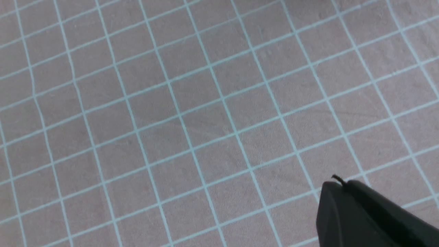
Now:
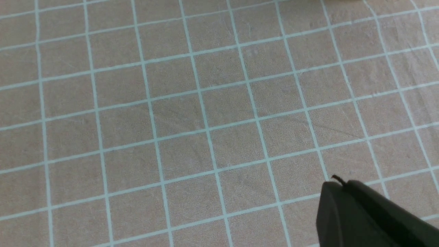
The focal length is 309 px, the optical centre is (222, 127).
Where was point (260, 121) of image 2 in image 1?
[284, 117]
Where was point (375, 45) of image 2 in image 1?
[387, 23]
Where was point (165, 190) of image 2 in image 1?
[208, 192]
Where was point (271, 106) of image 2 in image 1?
[292, 101]
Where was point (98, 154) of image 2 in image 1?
[145, 169]
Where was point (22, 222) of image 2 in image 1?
[93, 237]
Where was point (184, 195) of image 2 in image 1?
[225, 195]
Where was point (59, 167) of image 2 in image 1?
[114, 186]
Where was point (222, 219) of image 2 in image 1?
[263, 211]
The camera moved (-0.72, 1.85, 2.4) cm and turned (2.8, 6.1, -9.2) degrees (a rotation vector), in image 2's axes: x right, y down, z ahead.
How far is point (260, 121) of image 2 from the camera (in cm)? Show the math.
Same point in image 1: (284, 117)
Lens distortion: small
Corrected for the turn = (284, 117) rotated by (-2.8, -6.1, 9.2) degrees = (250, 139)
Parallax in y = 139 - 121 = 18 px
Pixels from centre = 139 - 127 = 12 px
Depth = (focal length * move down - pixels from centre * move ahead) / parallax = (309 * 1.85 - 12 * 2.4) / 18 = (571.65 - 28.8) / 18 = 542.85 / 18 = 30.2 cm
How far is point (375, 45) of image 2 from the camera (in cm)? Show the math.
Same point in image 1: (387, 23)
Lens distortion: small
Corrected for the turn = (387, 23) rotated by (-2.8, -6.1, 9.2) degrees = (357, 68)
Parallax in y = 68 - 45 = 23 px
Pixels from centre = 68 - 127 = -59 px
Depth = (focal length * move down - pixels from centre * move ahead) / parallax = (309 * 1.85 - (-59) * 2.4) / 23 = (571.65 - (-141.6)) / 23 = 713.25 / 23 = 31.0 cm
